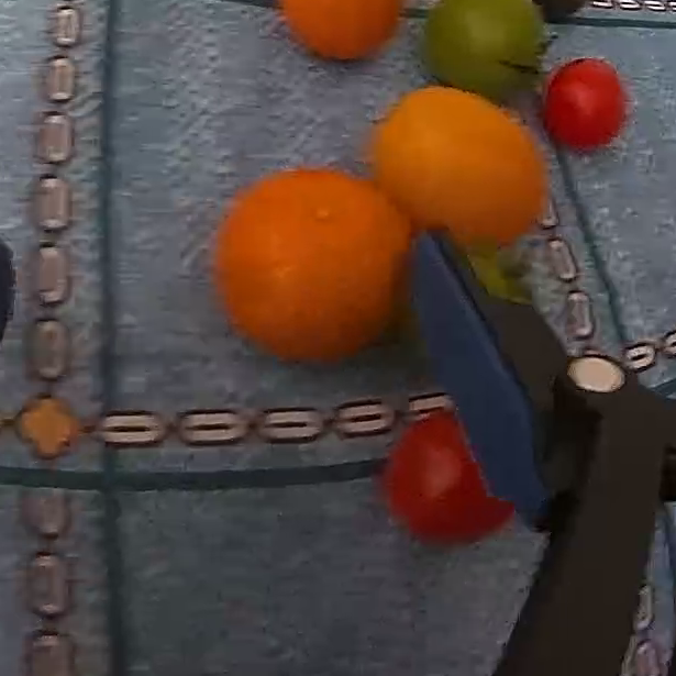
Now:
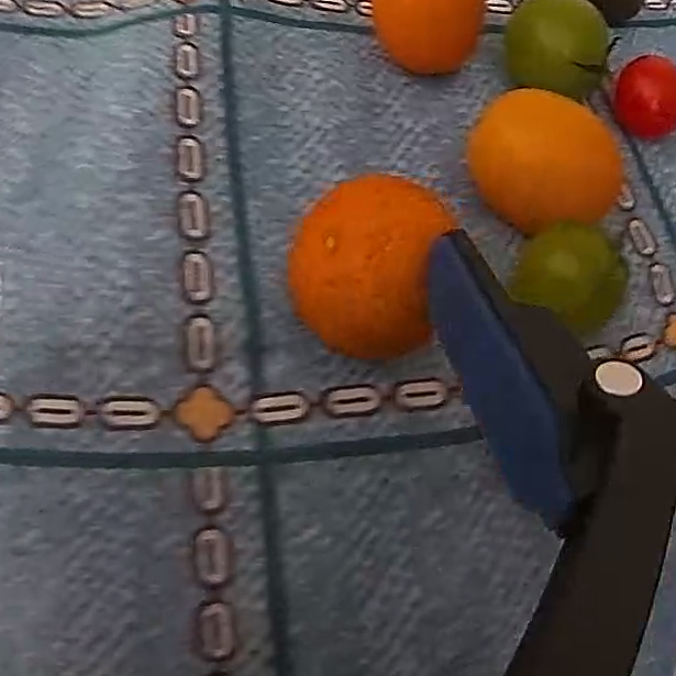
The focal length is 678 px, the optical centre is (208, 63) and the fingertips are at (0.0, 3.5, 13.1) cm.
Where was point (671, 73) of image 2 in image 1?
[610, 78]
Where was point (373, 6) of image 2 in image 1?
out of view
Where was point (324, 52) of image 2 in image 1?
[223, 25]
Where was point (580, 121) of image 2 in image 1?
[503, 124]
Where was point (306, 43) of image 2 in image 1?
[203, 14]
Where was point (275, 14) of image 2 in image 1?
out of view
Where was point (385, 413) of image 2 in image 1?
[249, 444]
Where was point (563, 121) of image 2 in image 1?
[483, 123]
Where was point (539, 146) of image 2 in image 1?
[454, 150]
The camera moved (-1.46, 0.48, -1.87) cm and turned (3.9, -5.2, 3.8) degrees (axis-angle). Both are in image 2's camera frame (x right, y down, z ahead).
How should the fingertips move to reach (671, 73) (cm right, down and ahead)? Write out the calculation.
Match in image 1: (610, 78)
Lens distortion: too large to triangulate
Depth: about 17.7 cm
Right of the camera: about 14.5 cm
Down from the camera: about 0.3 cm
From the fingertips = (right, down, depth) - fingertips = (14.5, 0.3, 17.7) - (0.0, 3.5, 13.1) = (14.5, -3.2, 4.6) cm
Between the fingers? no
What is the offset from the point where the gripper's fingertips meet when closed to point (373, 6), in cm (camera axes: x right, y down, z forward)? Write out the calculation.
Match in image 1: out of view, so can't triangulate
Depth: about 19.6 cm
Right of the camera = (x - centre x) * depth / focal length = (373 - 208) * 19.6 / 678 = 4.8 cm
Down from the camera = (y - centre y) * depth / focal length = (6 - 63) * 19.6 / 678 = -1.6 cm
From the fingertips = (right, down, depth) - fingertips = (4.8, -1.6, 19.6) - (0.0, 3.5, 13.1) = (4.8, -5.1, 6.5) cm
Between the fingers? no
